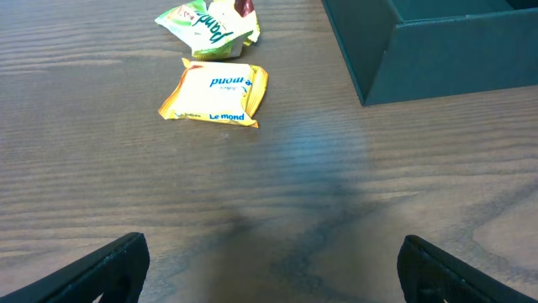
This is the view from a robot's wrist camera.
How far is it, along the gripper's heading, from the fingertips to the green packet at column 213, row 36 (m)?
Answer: 0.186 metres from the fingertips.
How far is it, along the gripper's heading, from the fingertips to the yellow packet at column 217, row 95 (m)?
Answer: 0.143 metres from the fingertips.
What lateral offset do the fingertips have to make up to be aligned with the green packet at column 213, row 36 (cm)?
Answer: It comes to 4.9 centimetres left.
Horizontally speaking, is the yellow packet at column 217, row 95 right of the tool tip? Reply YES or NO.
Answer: NO.
